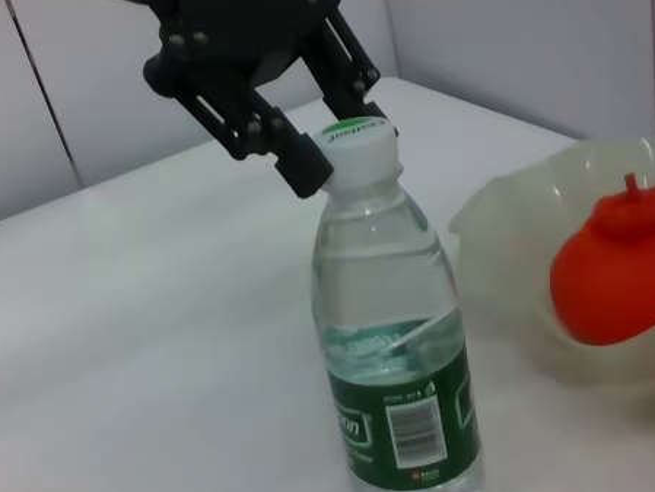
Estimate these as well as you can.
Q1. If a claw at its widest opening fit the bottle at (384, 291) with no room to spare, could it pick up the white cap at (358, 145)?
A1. yes

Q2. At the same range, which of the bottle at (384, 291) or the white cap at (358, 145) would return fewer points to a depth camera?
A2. the white cap

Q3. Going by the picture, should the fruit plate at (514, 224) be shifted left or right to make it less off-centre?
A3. left

